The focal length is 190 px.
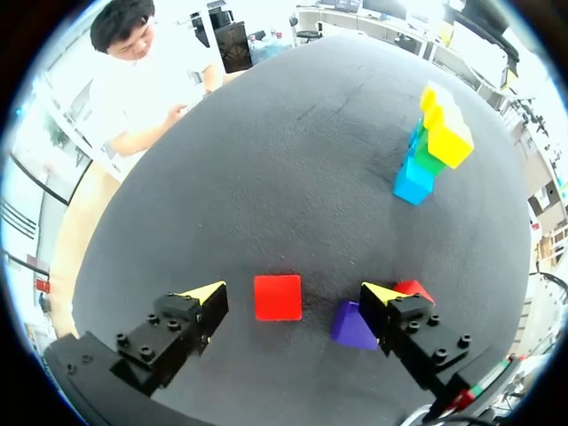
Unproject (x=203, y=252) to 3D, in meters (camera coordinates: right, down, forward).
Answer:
(-0.079, 0.032, 0.152)

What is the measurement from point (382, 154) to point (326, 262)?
0.444 ft

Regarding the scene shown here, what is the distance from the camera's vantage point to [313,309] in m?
0.133

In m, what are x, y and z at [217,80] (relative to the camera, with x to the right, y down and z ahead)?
(-0.306, -0.560, 0.570)

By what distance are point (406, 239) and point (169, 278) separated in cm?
22.6

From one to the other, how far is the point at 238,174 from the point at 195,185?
4.9cm

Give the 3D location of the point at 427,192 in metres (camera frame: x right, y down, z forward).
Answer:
(0.123, -0.023, 0.138)

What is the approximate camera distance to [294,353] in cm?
11.9

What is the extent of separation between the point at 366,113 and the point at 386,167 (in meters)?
0.094

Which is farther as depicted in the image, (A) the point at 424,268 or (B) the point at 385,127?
(B) the point at 385,127

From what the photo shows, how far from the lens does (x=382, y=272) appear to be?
14.1cm

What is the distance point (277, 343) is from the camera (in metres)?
0.123

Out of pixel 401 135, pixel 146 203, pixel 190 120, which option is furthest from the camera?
pixel 190 120

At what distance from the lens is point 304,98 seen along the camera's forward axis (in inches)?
8.89

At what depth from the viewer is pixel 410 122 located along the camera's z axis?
208mm

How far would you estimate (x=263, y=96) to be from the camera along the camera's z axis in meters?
0.232

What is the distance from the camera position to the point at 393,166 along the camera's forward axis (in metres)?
0.179

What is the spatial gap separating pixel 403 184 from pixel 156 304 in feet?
0.647

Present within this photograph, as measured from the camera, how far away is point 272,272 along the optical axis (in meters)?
0.145

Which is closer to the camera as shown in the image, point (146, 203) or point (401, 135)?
point (146, 203)

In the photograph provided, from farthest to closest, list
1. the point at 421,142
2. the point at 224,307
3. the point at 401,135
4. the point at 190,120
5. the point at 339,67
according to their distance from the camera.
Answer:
the point at 339,67 > the point at 190,120 > the point at 401,135 > the point at 421,142 > the point at 224,307

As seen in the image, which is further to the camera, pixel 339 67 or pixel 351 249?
pixel 339 67

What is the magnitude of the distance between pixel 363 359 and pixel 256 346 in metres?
0.090
